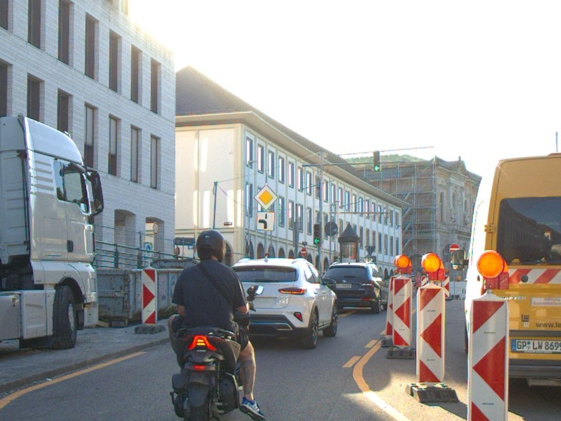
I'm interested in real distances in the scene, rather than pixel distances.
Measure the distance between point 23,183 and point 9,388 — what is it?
4472mm

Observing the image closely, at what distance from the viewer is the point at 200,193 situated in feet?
198

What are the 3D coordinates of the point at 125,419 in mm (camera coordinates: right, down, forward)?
(-1461, 1868, 8357)

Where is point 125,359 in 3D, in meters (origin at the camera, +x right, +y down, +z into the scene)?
(-2.30, 2.10, 13.18)

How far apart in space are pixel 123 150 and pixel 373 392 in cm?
3301

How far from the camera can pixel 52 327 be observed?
13384mm

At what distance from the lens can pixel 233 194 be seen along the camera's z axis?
59.8 m

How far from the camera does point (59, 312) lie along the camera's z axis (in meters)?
13.6

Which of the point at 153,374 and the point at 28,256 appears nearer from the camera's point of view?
the point at 153,374

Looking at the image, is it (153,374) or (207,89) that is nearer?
(153,374)

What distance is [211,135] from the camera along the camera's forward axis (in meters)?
60.5

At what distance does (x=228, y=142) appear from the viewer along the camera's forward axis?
2369 inches

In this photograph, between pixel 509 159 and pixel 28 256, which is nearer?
pixel 509 159

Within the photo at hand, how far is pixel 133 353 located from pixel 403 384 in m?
4.99

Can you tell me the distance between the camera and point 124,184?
41718mm

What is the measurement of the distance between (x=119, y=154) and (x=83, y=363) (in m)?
30.4

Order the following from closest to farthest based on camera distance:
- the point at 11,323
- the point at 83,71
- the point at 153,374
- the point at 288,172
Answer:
the point at 153,374, the point at 11,323, the point at 83,71, the point at 288,172

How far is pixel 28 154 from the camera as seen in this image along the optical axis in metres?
13.2

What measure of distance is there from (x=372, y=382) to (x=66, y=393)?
3649 millimetres

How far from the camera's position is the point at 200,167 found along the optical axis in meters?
60.5

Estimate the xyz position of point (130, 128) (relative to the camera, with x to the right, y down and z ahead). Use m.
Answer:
(-7.11, -3.73, 42.74)

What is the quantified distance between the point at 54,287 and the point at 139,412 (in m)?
5.46

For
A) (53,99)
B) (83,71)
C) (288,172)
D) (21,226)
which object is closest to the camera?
(21,226)
